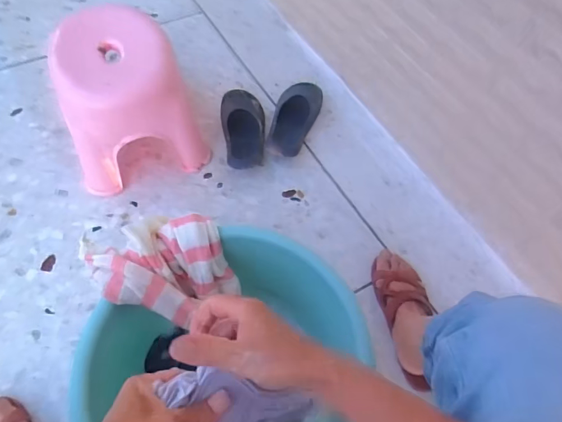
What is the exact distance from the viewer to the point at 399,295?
2.516 ft

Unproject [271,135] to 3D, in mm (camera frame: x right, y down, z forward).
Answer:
(-21, -171, 959)

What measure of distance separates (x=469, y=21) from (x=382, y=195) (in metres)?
0.386

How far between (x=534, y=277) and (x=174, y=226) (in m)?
0.686

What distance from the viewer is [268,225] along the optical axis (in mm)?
894

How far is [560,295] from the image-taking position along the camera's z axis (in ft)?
2.535

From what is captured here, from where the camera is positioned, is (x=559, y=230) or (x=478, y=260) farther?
(x=478, y=260)

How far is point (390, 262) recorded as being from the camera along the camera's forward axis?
0.827 metres

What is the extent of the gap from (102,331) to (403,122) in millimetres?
764

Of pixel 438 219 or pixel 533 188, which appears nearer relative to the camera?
pixel 533 188

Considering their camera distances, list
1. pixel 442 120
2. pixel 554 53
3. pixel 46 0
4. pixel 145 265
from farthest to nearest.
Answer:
pixel 46 0 → pixel 442 120 → pixel 554 53 → pixel 145 265

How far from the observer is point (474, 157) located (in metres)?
0.812

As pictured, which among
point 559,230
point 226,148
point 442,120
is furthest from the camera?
point 226,148

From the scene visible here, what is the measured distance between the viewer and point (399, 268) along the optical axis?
816 millimetres

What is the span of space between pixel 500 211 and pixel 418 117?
25.8 centimetres

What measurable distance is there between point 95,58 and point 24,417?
62.2 cm

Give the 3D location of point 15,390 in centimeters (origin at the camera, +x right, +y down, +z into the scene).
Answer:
(-43.7, 29.5, 69.5)

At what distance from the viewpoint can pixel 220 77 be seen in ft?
3.673

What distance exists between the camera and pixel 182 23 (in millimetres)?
1219

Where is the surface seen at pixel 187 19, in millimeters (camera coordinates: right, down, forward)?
(-271, -554, 1227)

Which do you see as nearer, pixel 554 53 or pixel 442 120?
pixel 554 53

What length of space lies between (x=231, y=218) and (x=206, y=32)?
637 millimetres

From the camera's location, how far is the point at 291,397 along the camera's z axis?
401 millimetres
